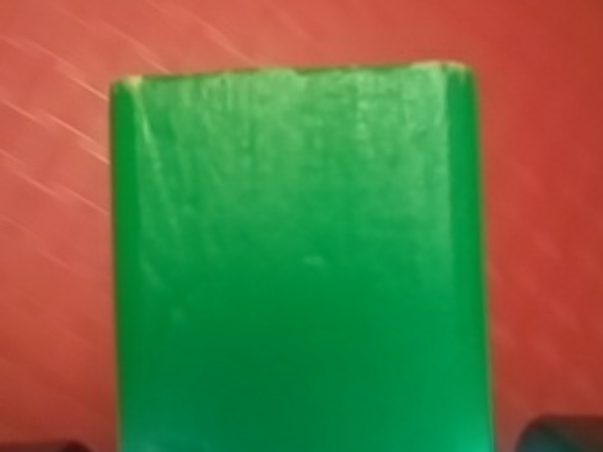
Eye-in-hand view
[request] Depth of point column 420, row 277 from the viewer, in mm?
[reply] about 70 mm
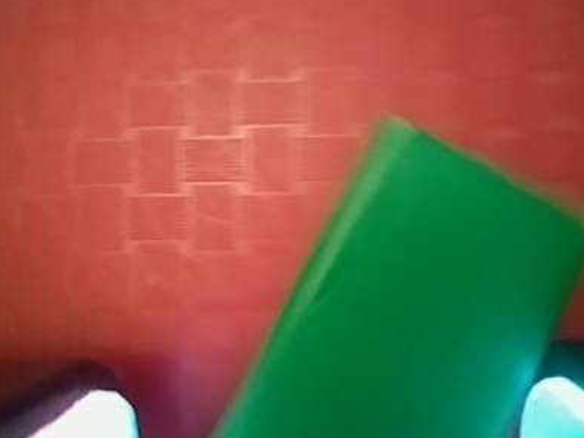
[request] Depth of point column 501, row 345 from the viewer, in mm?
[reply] about 70 mm
